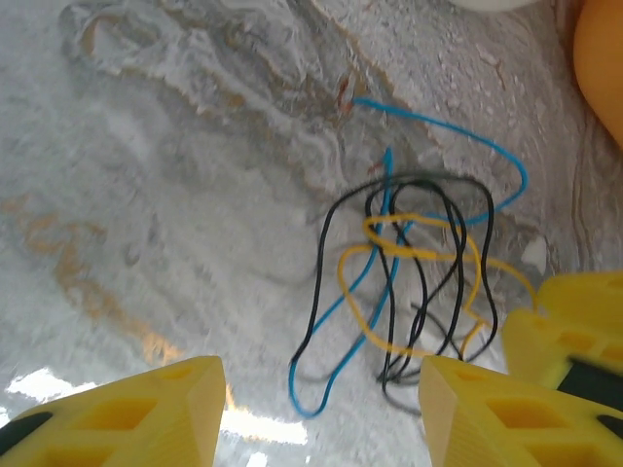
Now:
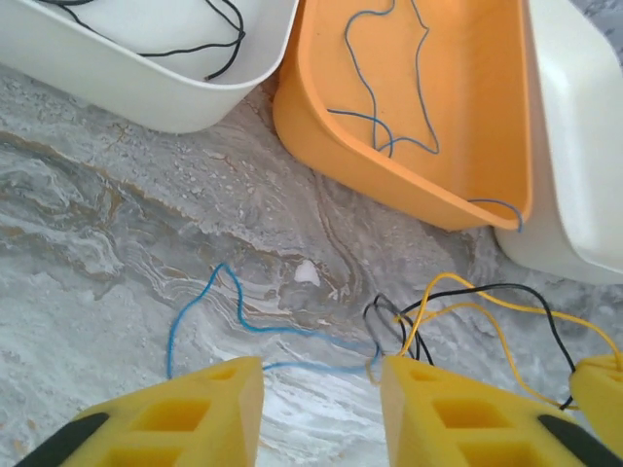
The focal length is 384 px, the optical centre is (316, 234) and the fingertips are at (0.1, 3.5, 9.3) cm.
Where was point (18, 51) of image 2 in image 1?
out of view
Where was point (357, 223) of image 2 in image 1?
[608, 203]
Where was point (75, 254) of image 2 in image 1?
[297, 154]
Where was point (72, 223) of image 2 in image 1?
[303, 108]
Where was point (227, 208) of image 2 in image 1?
[479, 140]
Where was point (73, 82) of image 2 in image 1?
out of view
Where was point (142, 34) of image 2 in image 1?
out of view
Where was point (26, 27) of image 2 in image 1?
out of view
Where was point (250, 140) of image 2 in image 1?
[532, 47]
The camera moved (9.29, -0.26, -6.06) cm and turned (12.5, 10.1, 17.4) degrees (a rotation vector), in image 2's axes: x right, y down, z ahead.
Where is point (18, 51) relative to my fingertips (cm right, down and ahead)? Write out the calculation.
In image 1: out of view, so can't triangulate
Depth by eye ≈ 17.7 cm
Right of the camera ≈ -13.9 cm
Down from the camera ≈ -8.6 cm
Offset = (right, down, depth) - fingertips = (-13.9, -8.6, 17.7) - (0.1, 3.5, 9.3) = (-14.0, -12.1, 8.4) cm
Between the fingers? no
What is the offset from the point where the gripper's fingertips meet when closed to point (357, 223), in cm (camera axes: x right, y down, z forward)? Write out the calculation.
In image 1: (608, 203)
Lens distortion: small
Corrected for the turn = (608, 203) rotated by (-12.5, -10.1, -17.4) degrees = (503, 218)
Shift in x = 503 - 357 = 146 px
Pixels from centre = 503 - 316 = 187 px
Depth = (focal length × move right - pixels from centre × move ahead) / shift = (384 × 9.29 - 187 × (-6.06)) / 146 = (3567.36 - (-1133.22)) / 146 = 4700.58 / 146 = 32.2 cm
Right of the camera = (x - centre x) × depth / focal length = (357 - 316) × 32.2 / 384 = 3.4 cm
Down from the camera = (y - centre y) × depth / focal length = (223 - 234) × 32.2 / 384 = -0.9 cm
Offset = (right, down, depth) - fingertips = (3.4, -0.9, 32.2) - (0.1, 3.5, 9.3) = (3.3, -4.4, 22.9) cm
Between the fingers? no
